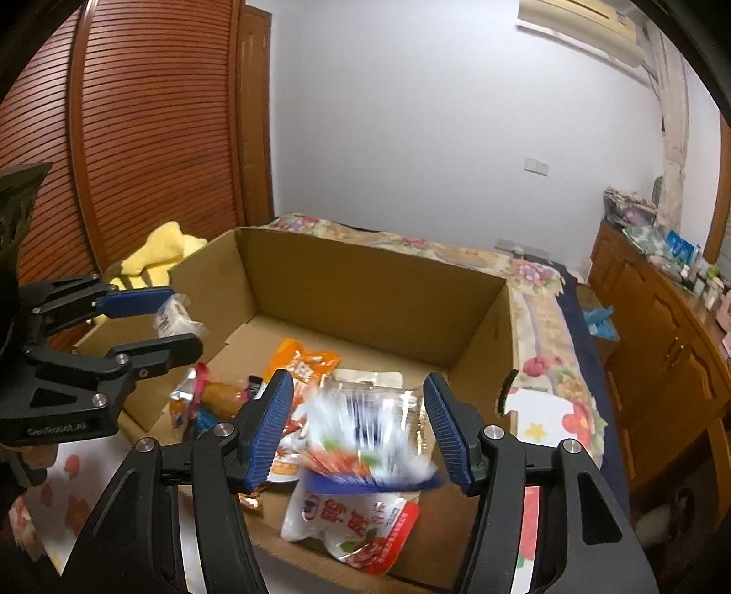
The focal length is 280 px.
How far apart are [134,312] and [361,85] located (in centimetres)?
197.8

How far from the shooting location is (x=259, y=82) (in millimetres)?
1463

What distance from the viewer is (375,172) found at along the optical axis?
5.996ft

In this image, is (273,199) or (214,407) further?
(273,199)

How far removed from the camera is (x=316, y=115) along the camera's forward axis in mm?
1693

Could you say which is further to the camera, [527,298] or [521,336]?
[527,298]

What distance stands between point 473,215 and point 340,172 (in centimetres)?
100.2

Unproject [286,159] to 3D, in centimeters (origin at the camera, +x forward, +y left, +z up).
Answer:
(197.2, 56.9, 113.3)

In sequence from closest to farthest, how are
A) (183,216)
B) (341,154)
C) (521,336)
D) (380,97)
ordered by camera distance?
(521,336) → (183,216) → (380,97) → (341,154)

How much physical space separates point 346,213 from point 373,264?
1.934m

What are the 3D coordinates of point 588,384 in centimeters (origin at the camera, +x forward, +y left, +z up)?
(57.5, -65.6, -23.3)

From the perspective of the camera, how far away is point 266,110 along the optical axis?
5.489 ft

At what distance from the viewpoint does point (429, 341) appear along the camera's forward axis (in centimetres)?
28.6

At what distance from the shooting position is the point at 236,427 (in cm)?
7.7

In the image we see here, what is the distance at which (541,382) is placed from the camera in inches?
23.26

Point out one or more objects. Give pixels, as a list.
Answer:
- blue-and-white pouch (366, 439)
- slatted wooden door (137, 137)

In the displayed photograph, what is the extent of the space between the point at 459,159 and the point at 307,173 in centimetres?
113.5

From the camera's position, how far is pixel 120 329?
0.186 metres
